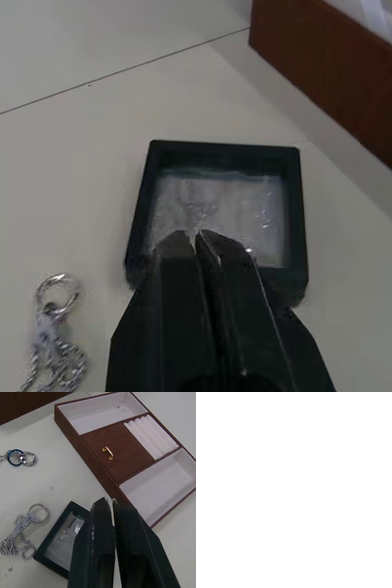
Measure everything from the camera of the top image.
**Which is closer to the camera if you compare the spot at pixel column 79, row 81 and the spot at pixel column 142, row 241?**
the spot at pixel column 142, row 241

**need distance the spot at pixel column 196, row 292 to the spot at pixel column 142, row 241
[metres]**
around 0.104 m

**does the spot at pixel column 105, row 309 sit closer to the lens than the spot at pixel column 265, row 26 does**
yes

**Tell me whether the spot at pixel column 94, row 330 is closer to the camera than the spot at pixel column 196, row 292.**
no

